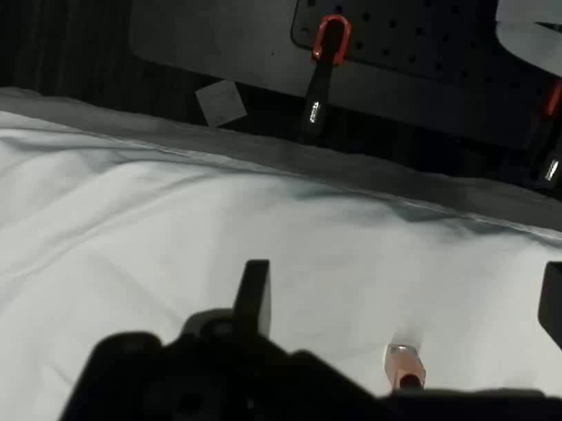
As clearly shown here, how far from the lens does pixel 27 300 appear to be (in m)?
0.475

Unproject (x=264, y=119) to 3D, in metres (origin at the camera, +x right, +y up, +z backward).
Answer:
(-0.040, 0.230, -1.281)

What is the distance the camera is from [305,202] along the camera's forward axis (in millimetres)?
452

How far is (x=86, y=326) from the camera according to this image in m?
0.479

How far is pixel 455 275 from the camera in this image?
0.458 m

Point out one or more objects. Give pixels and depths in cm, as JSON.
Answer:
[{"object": "peach bottle", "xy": [403, 363], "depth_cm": 45.8}]

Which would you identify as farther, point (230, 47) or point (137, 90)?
point (137, 90)

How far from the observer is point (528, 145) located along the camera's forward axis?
47.9 centimetres

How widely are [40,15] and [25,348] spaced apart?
1.019 metres

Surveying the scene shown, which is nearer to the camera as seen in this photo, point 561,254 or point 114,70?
point 561,254

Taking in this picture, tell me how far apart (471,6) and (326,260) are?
10.50 inches

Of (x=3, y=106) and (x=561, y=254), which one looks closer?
(x=561, y=254)

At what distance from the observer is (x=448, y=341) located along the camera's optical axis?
47.3cm

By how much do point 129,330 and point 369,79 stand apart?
324mm

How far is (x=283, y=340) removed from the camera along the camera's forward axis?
47.7 centimetres

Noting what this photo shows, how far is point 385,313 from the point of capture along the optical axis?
46.8 cm

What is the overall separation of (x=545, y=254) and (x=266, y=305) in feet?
1.324

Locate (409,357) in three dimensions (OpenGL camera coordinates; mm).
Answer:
(119, -137, -465)
